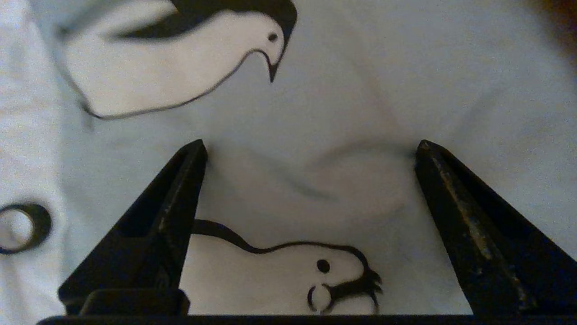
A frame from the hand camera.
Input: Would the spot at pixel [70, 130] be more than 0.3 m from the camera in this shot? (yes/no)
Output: yes
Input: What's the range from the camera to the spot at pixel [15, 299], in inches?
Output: I'd estimate 12.2 in.
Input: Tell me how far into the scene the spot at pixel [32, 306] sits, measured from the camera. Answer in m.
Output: 0.307 m.
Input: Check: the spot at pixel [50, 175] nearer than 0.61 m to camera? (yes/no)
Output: yes
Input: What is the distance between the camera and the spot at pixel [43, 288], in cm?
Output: Maybe 31.2 cm.
